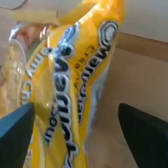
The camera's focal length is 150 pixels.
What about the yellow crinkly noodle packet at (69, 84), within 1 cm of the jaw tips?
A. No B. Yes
A
